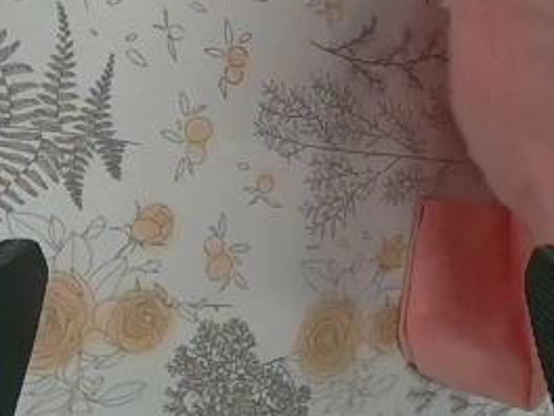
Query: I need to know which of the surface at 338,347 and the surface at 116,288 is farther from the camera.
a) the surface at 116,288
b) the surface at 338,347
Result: b) the surface at 338,347
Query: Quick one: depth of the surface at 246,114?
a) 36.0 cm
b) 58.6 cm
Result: a) 36.0 cm
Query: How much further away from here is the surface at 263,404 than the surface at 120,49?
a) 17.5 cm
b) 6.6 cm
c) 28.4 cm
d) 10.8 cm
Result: b) 6.6 cm
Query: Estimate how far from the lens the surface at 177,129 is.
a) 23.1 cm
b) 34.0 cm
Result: b) 34.0 cm
